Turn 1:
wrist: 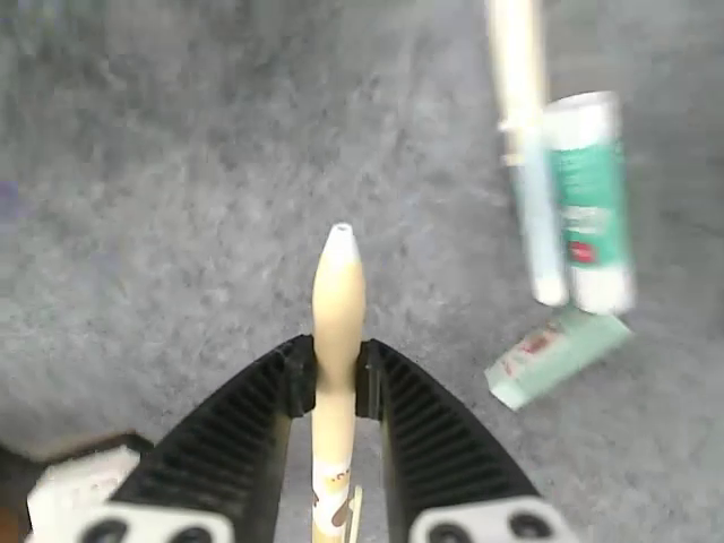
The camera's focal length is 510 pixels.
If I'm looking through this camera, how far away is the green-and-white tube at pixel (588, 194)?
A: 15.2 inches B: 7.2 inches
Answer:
B: 7.2 inches
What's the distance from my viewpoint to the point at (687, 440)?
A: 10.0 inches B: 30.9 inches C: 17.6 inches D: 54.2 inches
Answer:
A: 10.0 inches
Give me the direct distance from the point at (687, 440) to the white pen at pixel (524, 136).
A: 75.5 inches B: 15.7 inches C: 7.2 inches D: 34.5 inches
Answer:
C: 7.2 inches
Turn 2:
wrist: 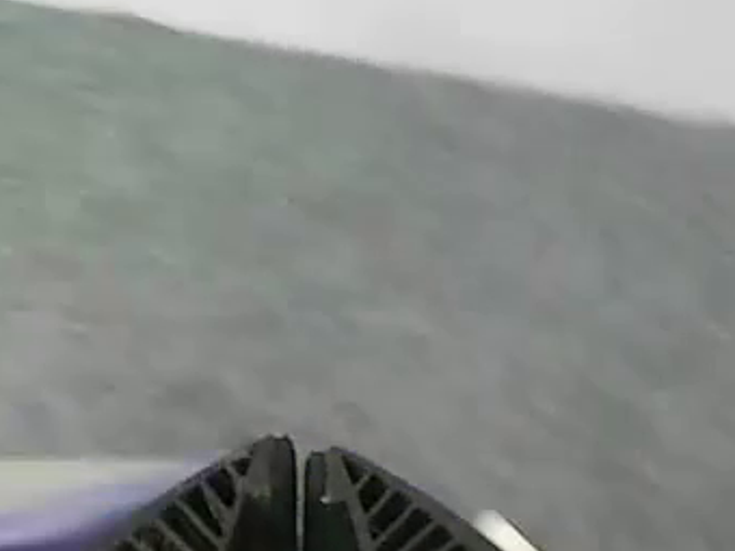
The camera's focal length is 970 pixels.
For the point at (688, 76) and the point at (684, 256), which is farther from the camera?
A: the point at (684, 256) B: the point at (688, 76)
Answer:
B: the point at (688, 76)
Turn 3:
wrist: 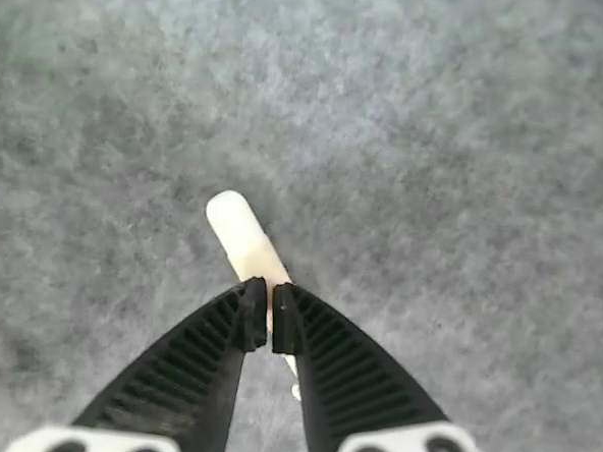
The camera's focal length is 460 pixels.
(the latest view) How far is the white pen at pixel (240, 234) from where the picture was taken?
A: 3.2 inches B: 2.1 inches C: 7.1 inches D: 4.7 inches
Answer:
D: 4.7 inches
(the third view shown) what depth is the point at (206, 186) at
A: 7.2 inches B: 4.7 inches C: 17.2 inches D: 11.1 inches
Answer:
B: 4.7 inches
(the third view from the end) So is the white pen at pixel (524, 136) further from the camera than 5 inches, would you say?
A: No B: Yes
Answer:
B: Yes
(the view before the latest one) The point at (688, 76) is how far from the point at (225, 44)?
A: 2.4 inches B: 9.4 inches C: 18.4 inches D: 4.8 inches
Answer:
B: 9.4 inches
